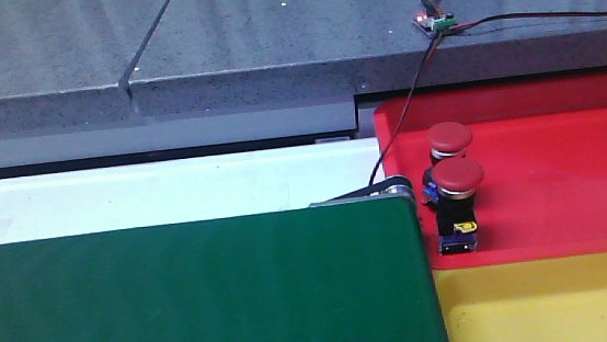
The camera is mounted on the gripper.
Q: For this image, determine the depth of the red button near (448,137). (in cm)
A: 43.6
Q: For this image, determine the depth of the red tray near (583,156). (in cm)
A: 52.4
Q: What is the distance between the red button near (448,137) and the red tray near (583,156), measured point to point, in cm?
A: 17.1
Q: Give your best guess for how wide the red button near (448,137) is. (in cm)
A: 3.5
